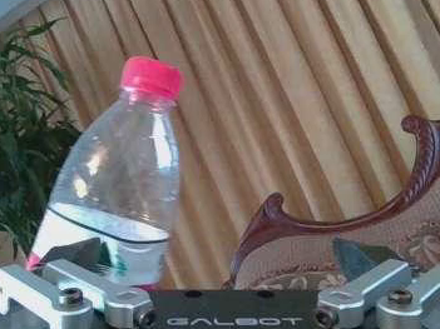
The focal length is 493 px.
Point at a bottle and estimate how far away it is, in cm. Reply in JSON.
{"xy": [113, 185], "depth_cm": 24.1}
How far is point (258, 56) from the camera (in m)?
2.37
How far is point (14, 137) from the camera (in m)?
2.04
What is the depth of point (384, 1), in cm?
208.1
